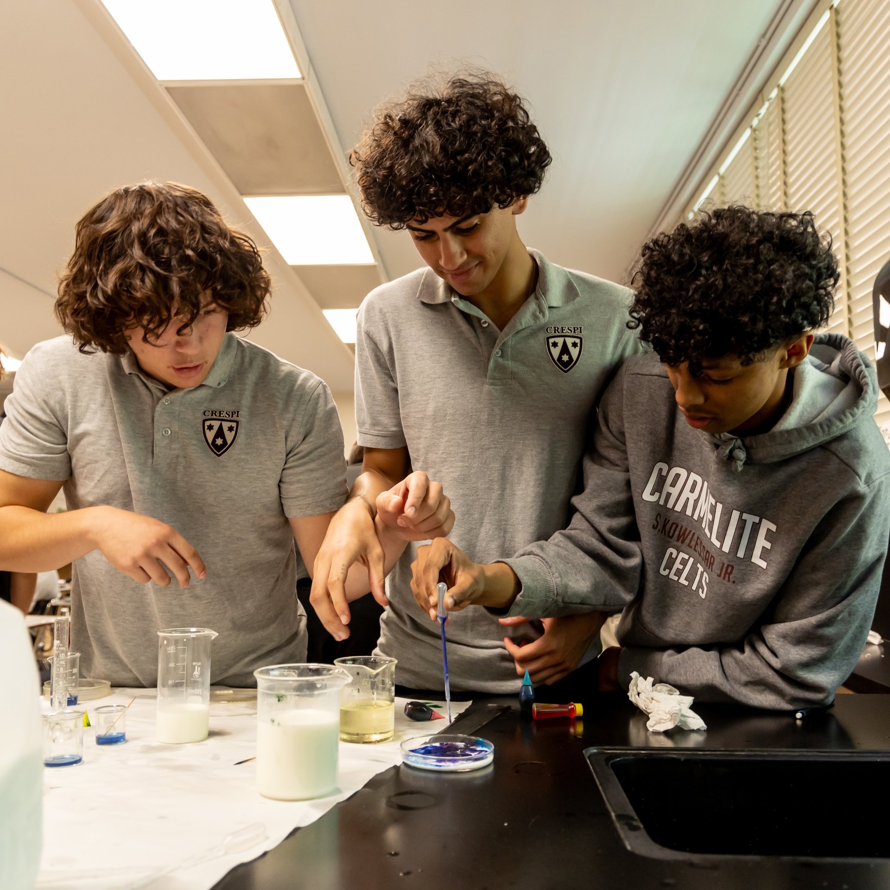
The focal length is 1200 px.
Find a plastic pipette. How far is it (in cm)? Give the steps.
Pixel: (441, 622)
Opposite edges: (440, 581), (448, 722)
Apparent size = sqrt((448 - 440)**2 + (722 - 581)**2) = 141 px
Real size ~ 15.3 cm
Distance from the camera = focal length * real size / apparent size = 1200 * 15.3 / 141 = 130.2 cm
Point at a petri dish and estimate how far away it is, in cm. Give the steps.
Pixel: (448, 752)
Opposite edges: (401, 751), (494, 753)
Apparent size = sqrt((494 - 401)**2 + (753 - 751)**2) = 93 px
Real size ~ 9.0 cm
Distance from the camera = focal length * real size / apparent size = 1200 * 9.0 / 93 = 116.1 cm
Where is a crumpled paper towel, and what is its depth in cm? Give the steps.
Pixel: (663, 705)
Opposite edges: (630, 683), (707, 728)
Apparent size = sqrt((707 - 630)**2 + (728 - 683)**2) = 89 px
Real size ~ 9.5 cm
Distance from the camera = focal length * real size / apparent size = 1200 * 9.5 / 89 = 128.1 cm
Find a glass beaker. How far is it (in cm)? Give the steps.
Pixel: (298, 730)
Opposite edges: (293, 799), (301, 664)
Apparent size = sqrt((301 - 293)**2 + (799 - 664)**2) = 135 px
Real size ~ 12.4 cm
Distance from the camera = focal length * real size / apparent size = 1200 * 12.4 / 135 = 110.2 cm
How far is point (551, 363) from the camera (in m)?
1.559
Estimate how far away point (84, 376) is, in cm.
151.7
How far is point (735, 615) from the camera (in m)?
1.396
